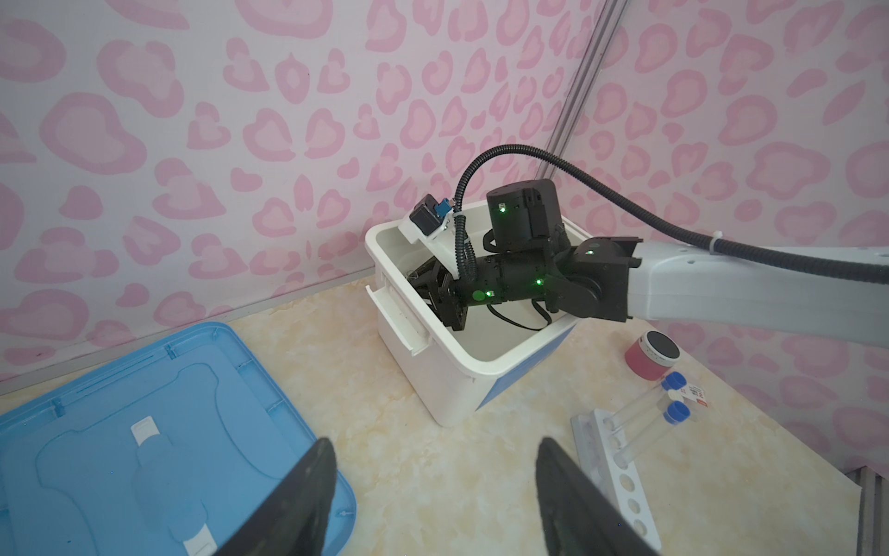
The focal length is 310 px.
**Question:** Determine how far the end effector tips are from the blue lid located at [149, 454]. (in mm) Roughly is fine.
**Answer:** 399 mm

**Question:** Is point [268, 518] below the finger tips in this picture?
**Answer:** yes

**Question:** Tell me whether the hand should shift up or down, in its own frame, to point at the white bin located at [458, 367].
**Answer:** down

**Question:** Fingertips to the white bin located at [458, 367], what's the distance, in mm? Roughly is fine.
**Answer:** 196 mm

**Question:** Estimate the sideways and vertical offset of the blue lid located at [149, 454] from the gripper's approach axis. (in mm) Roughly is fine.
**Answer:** 296 mm to the left and 216 mm down

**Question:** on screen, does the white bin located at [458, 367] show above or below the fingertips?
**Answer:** above

